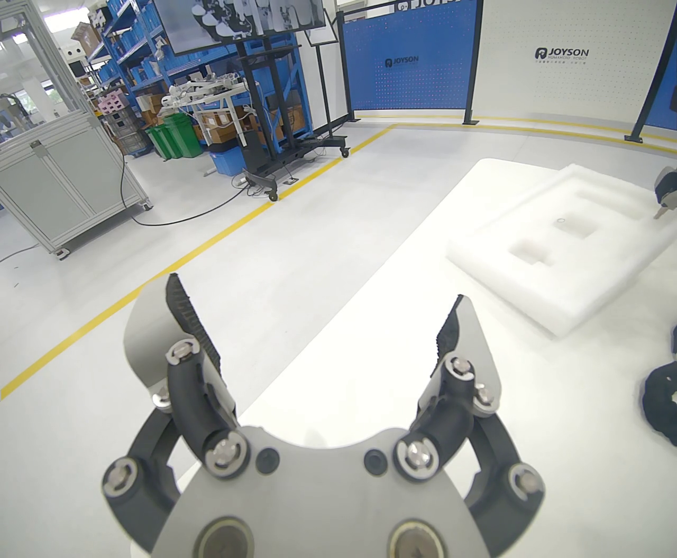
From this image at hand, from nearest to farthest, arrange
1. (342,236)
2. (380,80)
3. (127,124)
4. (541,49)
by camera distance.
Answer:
(342,236) → (541,49) → (380,80) → (127,124)

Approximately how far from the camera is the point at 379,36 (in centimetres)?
259.2

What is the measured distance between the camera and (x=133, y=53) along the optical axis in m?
3.042

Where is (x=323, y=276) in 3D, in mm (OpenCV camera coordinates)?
(-1, -37, 1337)

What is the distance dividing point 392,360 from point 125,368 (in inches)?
52.51

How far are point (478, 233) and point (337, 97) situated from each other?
142.05 inches

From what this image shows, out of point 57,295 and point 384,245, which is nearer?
point 384,245

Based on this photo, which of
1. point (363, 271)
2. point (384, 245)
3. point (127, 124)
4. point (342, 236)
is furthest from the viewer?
point (127, 124)

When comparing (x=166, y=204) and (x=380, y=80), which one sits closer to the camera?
(x=166, y=204)

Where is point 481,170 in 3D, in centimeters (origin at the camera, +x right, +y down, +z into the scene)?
(40.1, -28.7, 62.6)

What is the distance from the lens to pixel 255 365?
1.034 m

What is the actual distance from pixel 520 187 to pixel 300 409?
25.54 inches

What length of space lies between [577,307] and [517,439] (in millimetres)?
174

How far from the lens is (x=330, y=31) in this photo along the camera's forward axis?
2.270 meters

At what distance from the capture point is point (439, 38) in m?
2.294

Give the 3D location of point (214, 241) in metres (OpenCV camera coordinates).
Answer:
(-0.773, -0.297, 1.784)

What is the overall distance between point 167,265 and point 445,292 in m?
1.786

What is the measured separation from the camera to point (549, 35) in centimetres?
179.7

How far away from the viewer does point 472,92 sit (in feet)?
7.883

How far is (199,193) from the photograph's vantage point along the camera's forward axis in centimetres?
248.7

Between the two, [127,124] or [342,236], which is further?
[127,124]

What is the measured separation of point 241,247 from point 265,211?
0.447 metres

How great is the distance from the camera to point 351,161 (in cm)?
241.7
